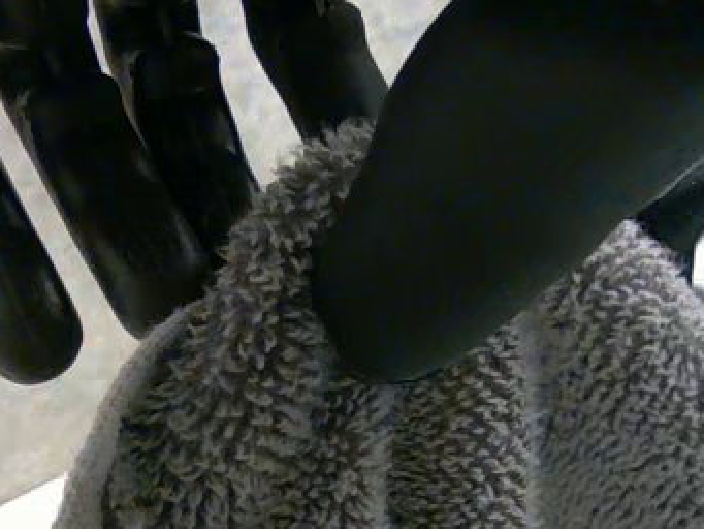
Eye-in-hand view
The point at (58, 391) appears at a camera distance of 75.8 cm.
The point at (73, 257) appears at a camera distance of 76.1 cm.
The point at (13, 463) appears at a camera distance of 73.5 cm.
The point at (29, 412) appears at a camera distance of 74.4 cm.
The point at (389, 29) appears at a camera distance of 95.3 cm.
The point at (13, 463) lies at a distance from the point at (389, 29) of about 62.0 cm.
